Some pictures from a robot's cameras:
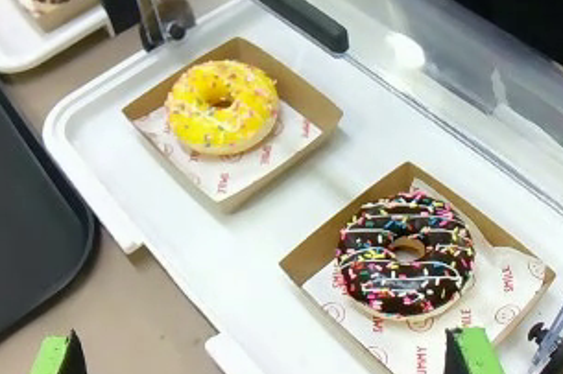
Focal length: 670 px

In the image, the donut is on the right.
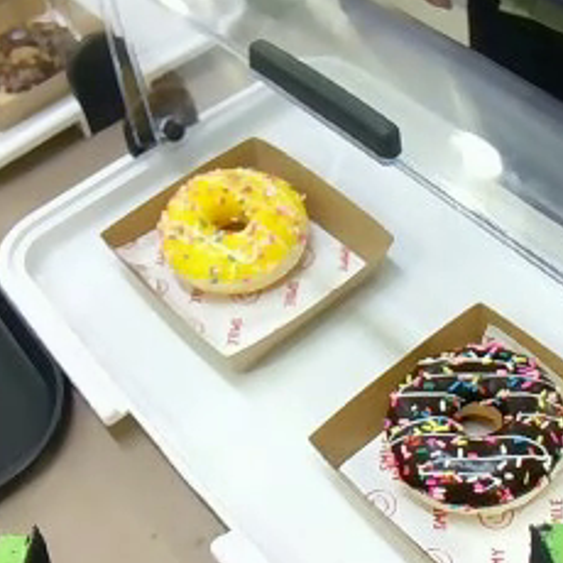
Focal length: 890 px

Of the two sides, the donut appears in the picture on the right.
